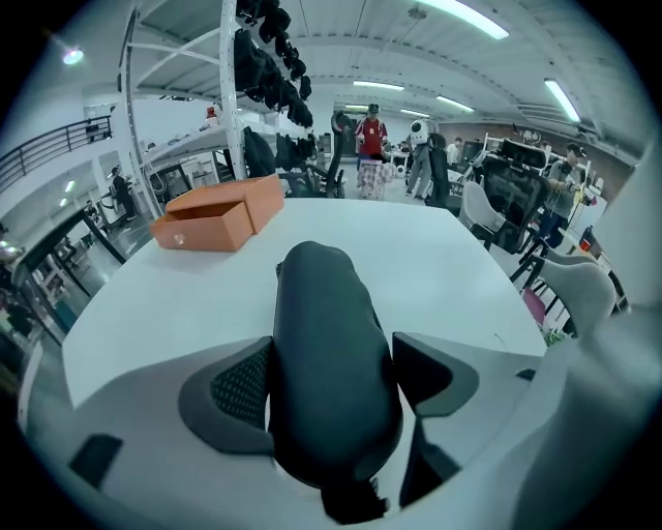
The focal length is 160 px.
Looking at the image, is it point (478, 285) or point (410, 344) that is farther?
point (478, 285)

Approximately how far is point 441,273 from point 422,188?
3.133 metres

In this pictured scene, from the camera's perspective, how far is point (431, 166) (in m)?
1.388

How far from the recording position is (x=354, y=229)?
27.9cm

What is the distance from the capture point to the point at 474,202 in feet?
2.550

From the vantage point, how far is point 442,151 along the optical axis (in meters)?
1.093

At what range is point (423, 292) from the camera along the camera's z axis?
0.549 feet

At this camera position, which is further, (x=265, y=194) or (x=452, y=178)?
(x=452, y=178)

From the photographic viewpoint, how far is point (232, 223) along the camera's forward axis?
0.677 ft

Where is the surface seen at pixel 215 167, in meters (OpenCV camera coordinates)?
(-2.598, -2.106, 2.658)

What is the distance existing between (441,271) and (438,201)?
1.698 metres

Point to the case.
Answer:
(326, 312)

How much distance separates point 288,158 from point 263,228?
79.1cm

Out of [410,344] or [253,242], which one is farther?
[253,242]

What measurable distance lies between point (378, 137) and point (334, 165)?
1.867 meters

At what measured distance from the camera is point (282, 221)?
30.7 cm

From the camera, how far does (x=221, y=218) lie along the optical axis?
0.187 m

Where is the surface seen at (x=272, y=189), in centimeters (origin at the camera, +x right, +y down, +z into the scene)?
(-13.2, -15.8, 31.0)
